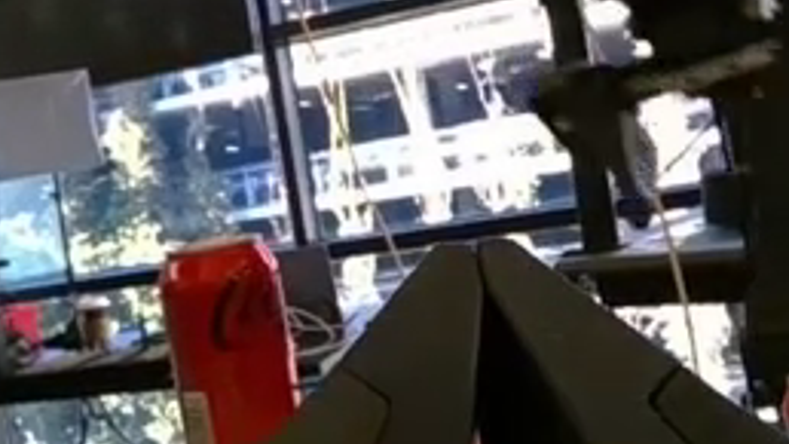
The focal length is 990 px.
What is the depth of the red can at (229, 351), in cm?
53.2
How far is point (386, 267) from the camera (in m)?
3.363
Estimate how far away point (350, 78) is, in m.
3.390
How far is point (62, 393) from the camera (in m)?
2.276
